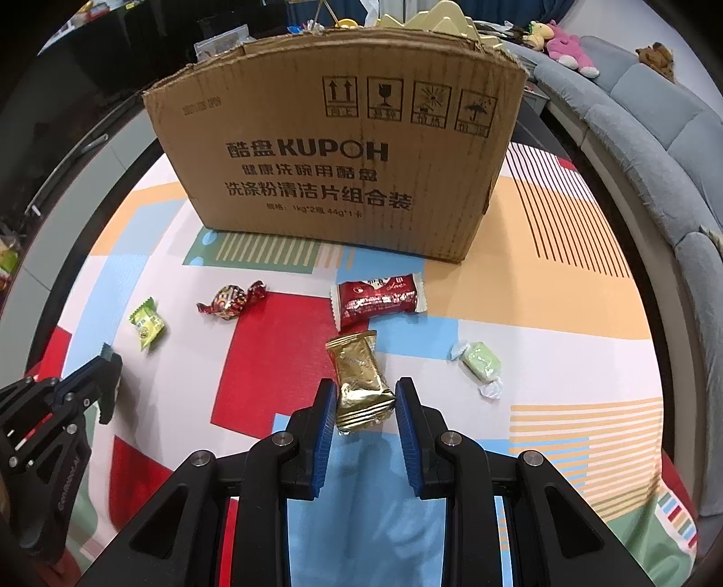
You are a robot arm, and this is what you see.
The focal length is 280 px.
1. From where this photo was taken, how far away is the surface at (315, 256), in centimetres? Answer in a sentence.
The surface at (315, 256) sits about 21.5 centimeters away.
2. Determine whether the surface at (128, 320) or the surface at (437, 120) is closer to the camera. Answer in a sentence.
The surface at (437, 120) is in front.
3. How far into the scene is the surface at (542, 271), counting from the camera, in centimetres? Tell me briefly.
20.5 centimeters, roughly.
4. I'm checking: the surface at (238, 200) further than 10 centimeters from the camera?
Yep.
